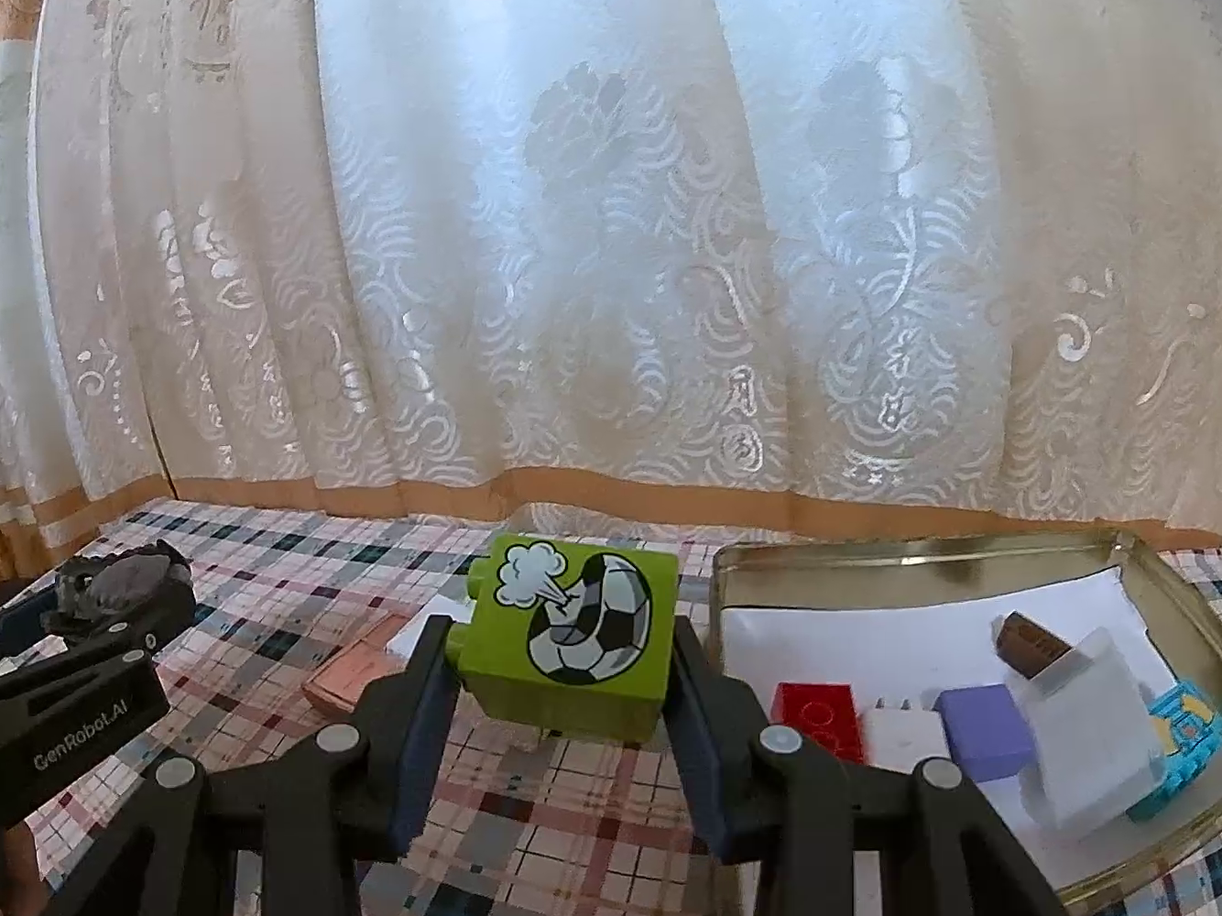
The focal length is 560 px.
Does sliding the open gold tin at pixel [913, 556] across to the green block at pixel [574, 634] bring it closer to the camera or take it farther from the camera?
Answer: closer
In this photo, would you say the purple block at pixel [982, 725] is down or up from the open gold tin at pixel [913, 556]?
Answer: down
When the red brick at pixel [817, 712] is moved to the pink flat box at pixel [351, 670], does it go right or left in the photo?
Answer: left
Is the green block at pixel [574, 634] thinner than 0.019 m across?
Answer: No.
which direction does the pink flat box at pixel [351, 670] need to be dragged to reach the green block at pixel [574, 634], right or left?
Answer: right
Versus the pink flat box at pixel [351, 670], is the purple block at pixel [982, 725] further right or further left in the image?
Answer: right
The green block at pixel [574, 634]: which way does the open gold tin at pixel [913, 556] have to move to get there, right or left?
Answer: left
